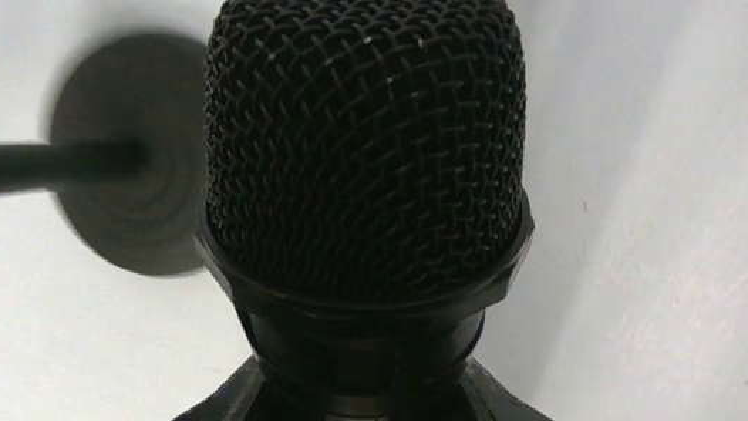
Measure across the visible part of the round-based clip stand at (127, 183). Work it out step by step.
Physical size ≈ 10.7 cm
Edge pixels: (127, 33), (127, 269)
Size in pixels = 269 - 33 = 236 px
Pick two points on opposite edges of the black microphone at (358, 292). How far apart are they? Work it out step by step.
Physical size ≈ 4.2 cm
Edge pixels: (228, 292), (505, 292)
Size in pixels = 505 - 228 = 277 px
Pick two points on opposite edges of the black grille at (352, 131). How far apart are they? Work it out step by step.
Physical size ≈ 4.5 cm
Edge pixels: (206, 131), (524, 131)
Size in pixels = 524 - 206 = 318 px
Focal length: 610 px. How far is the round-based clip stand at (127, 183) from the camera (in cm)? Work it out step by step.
Distance = focal length · physical size / size in pixels = 610 · 10.7 / 236 = 27.7 cm
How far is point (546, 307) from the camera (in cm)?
25.0
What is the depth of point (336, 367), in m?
0.096
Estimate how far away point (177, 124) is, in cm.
26.3
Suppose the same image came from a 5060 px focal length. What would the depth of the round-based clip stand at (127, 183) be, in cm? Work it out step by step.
Distance = focal length · physical size / size in pixels = 5060 · 10.7 / 236 = 229.4 cm
